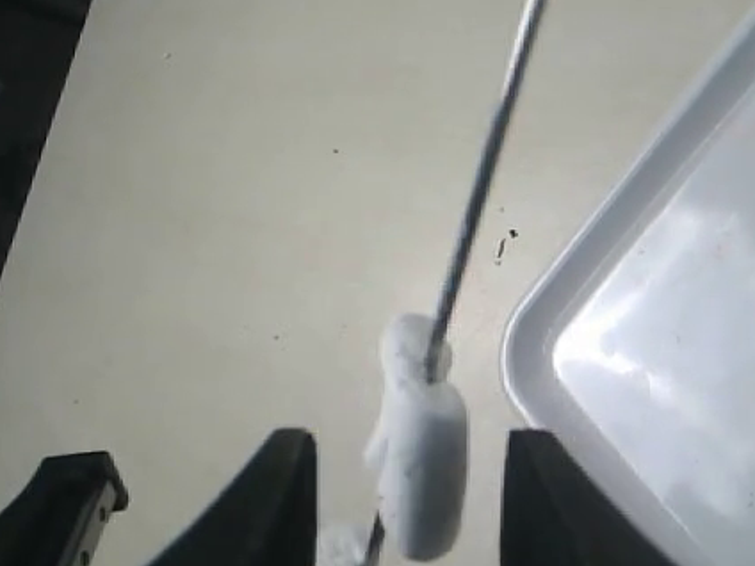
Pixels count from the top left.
The tray at <752, 347>, left or right of the fingertips, and how much? Answer in a sentence. The side-to-side move that centers the gripper on the tray at <752, 347> is 4.3 inches to the right.
What is the projected distance from the fingertips to the tray at <752, 347> along the approach direction? Answer in a sentence. The along-axis distance from the fingertips to the tray at <752, 347> works out to 6.0 inches.
